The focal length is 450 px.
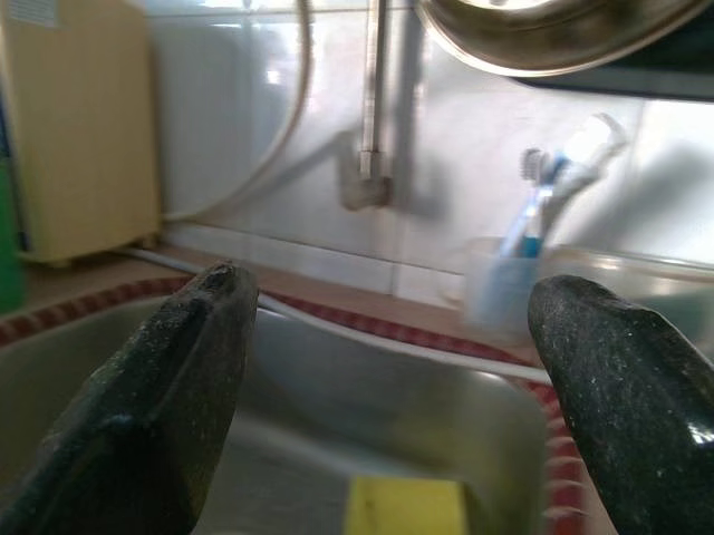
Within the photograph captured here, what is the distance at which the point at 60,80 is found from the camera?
40.7cm

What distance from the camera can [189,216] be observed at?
540 mm

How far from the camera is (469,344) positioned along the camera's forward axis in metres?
0.368

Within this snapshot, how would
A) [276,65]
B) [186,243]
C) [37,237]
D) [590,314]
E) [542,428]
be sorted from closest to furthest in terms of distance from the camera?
[590,314] → [542,428] → [37,237] → [276,65] → [186,243]

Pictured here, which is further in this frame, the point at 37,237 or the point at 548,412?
the point at 37,237

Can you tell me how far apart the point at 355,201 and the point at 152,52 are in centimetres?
32.9

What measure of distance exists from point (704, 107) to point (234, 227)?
45.2 cm

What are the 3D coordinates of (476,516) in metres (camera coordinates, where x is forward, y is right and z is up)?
(0.348, 0.094, -0.202)

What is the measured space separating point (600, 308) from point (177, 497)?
7.4 centimetres

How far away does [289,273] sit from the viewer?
19.79 inches

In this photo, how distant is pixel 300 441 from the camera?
17.09 inches

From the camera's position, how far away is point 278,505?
0.384m

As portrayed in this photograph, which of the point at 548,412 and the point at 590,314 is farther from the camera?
the point at 548,412

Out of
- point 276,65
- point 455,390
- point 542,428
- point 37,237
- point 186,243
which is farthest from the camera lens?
point 186,243

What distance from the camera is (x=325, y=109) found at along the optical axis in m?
0.452

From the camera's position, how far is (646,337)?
0.068 meters

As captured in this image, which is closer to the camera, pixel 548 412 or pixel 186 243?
pixel 548 412

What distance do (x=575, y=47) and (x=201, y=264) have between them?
0.409 meters

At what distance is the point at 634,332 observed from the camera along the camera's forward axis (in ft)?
0.229

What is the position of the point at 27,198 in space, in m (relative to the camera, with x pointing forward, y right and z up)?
(0.390, -0.287, 0.052)

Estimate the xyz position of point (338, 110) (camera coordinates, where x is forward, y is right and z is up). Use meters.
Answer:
(0.446, -0.018, 0.147)

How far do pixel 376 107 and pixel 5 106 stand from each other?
0.311 metres

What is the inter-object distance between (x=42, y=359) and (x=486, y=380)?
1.159ft
